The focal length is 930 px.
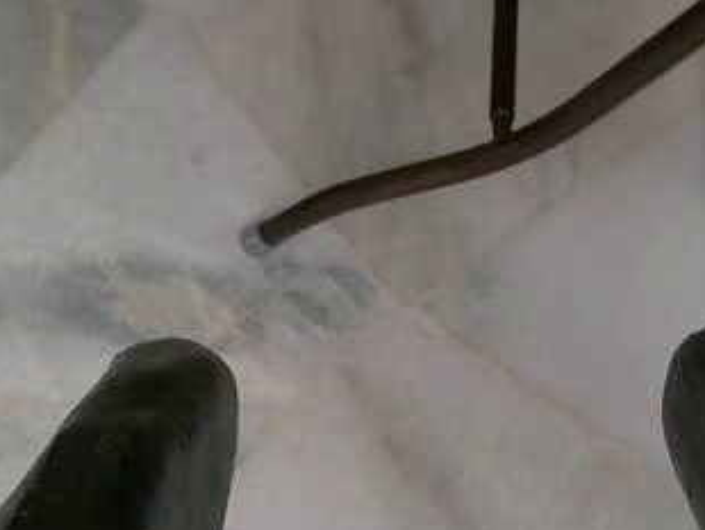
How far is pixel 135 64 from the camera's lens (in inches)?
32.17

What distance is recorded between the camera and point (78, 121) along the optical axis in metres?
0.805

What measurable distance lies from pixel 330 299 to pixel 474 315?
0.364ft

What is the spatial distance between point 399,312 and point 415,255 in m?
0.048

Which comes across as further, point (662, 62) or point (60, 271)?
point (60, 271)

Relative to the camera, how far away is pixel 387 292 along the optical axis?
0.716m

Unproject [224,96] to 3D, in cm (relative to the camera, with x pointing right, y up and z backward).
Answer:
(-10.7, 13.9, -79.4)

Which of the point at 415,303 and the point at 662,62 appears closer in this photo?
the point at 662,62

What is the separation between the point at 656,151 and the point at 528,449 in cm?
26.0

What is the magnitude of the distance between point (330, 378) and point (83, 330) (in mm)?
201

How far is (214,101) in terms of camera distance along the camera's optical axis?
31.21 inches

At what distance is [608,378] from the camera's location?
0.674 metres

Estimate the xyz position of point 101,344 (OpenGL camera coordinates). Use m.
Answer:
(-0.195, -0.063, -0.729)

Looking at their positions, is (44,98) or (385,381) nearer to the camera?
(385,381)

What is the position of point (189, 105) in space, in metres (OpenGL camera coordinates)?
(-0.136, 0.132, -0.795)

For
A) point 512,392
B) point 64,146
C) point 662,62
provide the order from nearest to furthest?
point 662,62
point 512,392
point 64,146

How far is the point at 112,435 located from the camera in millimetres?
76

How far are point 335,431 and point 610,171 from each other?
29.6 cm

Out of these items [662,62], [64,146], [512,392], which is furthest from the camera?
[64,146]

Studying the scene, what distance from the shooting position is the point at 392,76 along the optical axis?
78.3cm

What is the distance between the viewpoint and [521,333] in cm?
69.3

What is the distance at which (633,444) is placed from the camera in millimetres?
656

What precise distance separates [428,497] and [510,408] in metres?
0.089
